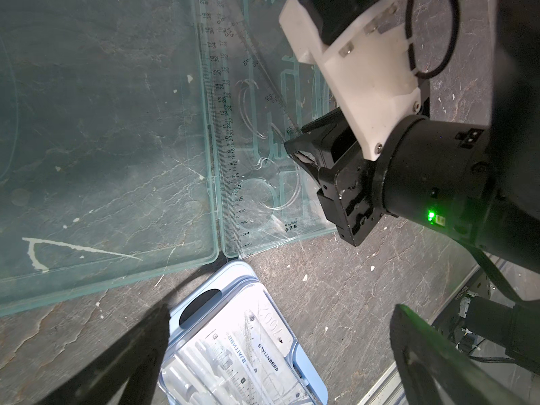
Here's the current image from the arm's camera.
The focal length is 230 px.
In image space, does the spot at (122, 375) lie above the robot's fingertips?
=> No.
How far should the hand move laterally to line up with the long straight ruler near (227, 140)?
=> 4.8 cm left, more or less.
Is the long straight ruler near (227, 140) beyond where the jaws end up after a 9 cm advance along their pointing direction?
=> yes
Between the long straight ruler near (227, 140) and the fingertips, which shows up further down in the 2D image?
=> The fingertips are further down in the 2D image.
